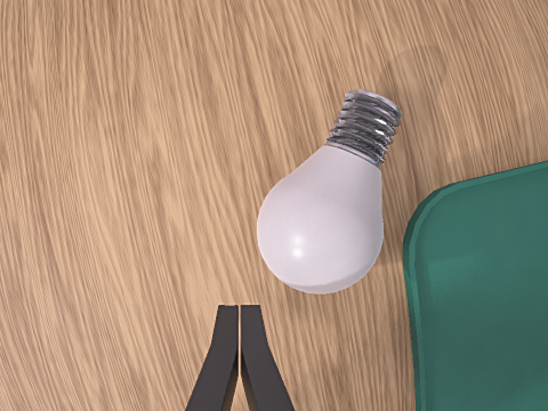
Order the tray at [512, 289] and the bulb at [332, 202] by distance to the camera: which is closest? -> bulb
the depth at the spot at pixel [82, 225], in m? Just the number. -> 0.173
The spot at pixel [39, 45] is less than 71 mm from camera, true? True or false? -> false
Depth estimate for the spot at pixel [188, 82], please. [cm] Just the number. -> 17.1
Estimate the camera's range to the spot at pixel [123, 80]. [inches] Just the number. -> 6.7
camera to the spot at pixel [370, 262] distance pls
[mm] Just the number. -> 131
